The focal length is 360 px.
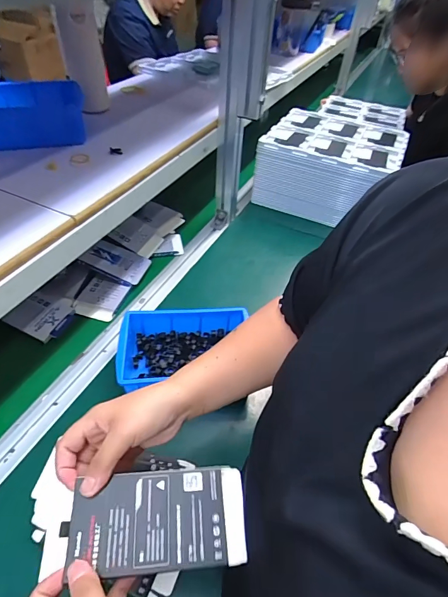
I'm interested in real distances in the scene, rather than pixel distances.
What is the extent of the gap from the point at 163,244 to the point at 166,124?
241 millimetres

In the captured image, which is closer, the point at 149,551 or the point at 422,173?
the point at 422,173

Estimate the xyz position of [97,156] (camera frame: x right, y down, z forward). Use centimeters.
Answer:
(-20.6, -23.2, 58.9)

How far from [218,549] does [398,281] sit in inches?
10.46

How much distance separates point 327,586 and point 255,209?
2.789 feet

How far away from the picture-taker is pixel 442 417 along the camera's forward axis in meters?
0.189

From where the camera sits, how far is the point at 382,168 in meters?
0.794

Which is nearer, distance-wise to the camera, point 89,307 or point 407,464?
point 407,464

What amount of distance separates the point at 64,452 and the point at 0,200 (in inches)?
13.56

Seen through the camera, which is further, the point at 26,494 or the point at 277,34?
the point at 277,34

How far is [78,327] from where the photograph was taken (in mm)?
627

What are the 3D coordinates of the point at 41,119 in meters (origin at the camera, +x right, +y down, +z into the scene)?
(-0.291, -0.285, 0.577)

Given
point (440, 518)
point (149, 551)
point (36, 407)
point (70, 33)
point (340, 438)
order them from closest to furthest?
point (440, 518) < point (340, 438) < point (149, 551) < point (36, 407) < point (70, 33)

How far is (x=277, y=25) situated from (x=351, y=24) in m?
0.731

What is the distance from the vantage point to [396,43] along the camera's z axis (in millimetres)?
969

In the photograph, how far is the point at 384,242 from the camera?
0.233 metres

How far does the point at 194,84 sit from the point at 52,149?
46.4 centimetres

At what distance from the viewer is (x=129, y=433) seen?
0.325 metres

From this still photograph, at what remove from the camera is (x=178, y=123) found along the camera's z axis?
741mm

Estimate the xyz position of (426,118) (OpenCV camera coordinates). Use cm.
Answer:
(59.2, -52.4, 105.6)

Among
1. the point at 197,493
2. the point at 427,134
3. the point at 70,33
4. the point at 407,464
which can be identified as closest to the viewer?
the point at 407,464

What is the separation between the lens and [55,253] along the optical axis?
1.524 ft

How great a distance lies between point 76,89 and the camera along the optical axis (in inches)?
24.64
